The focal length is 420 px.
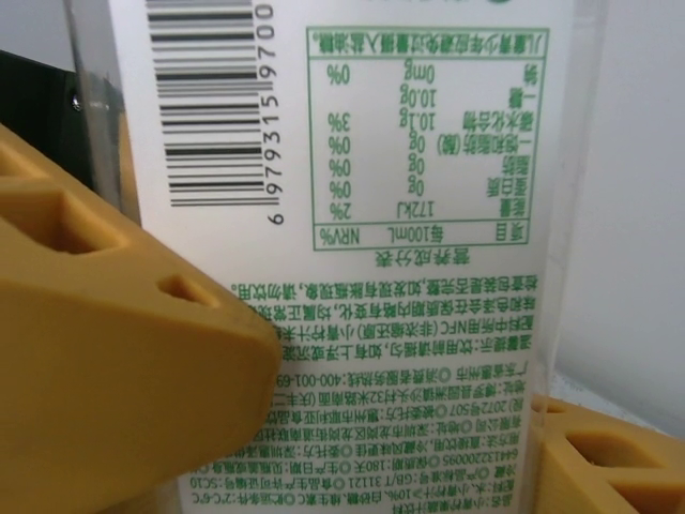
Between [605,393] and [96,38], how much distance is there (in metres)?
0.771

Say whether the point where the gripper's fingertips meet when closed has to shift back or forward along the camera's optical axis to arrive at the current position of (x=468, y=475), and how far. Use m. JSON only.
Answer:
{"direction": "back", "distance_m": 0.030}

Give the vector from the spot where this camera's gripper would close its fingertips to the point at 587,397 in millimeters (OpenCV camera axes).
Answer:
(346, 167, 501)

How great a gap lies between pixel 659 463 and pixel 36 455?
3.10 inches

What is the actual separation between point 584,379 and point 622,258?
0.694 ft

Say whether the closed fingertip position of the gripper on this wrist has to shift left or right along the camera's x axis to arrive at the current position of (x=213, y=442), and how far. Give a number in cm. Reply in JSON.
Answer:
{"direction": "left", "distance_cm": 1.7}

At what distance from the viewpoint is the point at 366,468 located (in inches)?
2.44

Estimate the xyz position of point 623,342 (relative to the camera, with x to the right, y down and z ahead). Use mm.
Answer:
(402, 124, 600)

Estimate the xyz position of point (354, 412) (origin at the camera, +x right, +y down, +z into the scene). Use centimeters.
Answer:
(0.2, 2.2, 5.9)

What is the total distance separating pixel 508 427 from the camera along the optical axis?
0.202 feet

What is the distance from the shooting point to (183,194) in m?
0.051

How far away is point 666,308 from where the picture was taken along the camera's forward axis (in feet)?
1.803

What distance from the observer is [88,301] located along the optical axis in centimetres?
3.9

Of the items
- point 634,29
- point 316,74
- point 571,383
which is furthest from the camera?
point 571,383

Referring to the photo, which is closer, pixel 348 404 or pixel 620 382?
pixel 348 404

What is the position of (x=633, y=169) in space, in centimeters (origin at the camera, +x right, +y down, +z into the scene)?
(36.4, -10.9, 52.6)

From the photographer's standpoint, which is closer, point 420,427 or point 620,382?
point 420,427

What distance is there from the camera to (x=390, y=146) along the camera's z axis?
0.166 feet

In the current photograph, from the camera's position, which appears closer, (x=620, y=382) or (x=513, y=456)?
(x=513, y=456)

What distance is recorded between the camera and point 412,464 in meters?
0.062

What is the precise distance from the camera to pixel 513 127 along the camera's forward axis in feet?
0.167

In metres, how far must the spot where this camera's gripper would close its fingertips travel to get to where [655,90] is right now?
0.581

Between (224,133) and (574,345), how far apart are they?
727mm

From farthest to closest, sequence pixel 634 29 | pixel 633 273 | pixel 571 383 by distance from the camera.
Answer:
pixel 571 383
pixel 633 273
pixel 634 29

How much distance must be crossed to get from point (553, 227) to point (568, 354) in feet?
2.333

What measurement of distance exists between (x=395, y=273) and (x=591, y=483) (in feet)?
0.130

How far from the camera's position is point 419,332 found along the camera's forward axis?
5.7 cm
